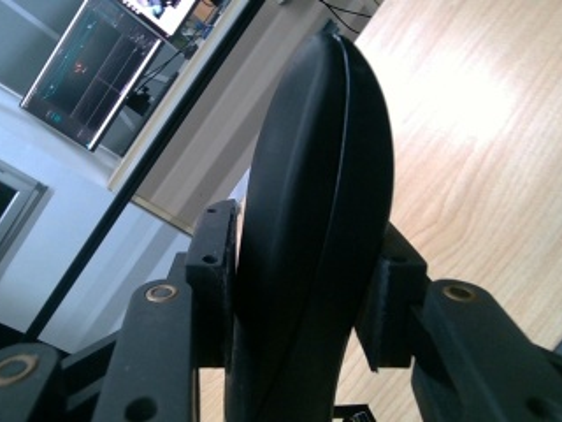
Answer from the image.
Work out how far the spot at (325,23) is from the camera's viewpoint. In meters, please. 1.482 m
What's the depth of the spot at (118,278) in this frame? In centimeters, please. 144.7 cm
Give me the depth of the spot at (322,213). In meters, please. 0.073 m
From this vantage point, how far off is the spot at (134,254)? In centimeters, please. 144.6 cm
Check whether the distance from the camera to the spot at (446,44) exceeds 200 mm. yep
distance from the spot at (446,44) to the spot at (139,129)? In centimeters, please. 144.4 cm
